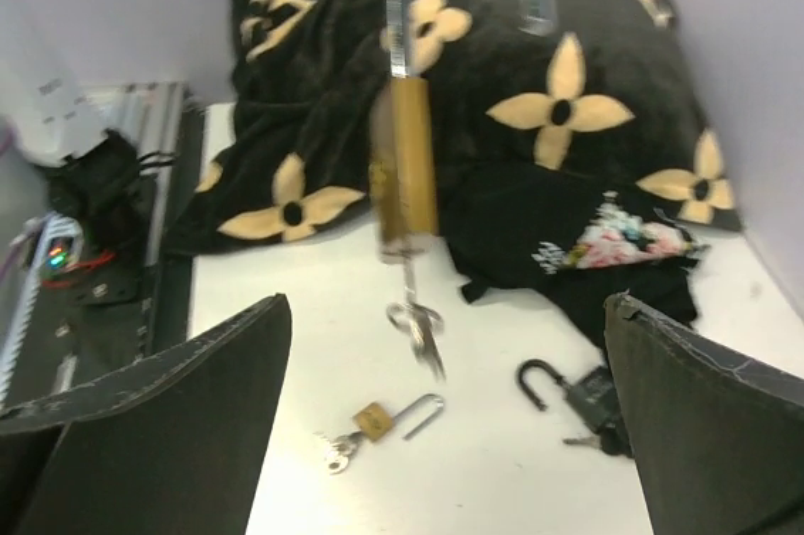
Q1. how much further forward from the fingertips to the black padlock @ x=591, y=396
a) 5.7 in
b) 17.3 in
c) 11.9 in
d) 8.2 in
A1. a

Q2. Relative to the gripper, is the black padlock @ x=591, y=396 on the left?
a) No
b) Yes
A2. a

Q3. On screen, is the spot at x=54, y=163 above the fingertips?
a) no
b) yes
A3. b

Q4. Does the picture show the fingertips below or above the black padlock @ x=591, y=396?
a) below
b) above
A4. b

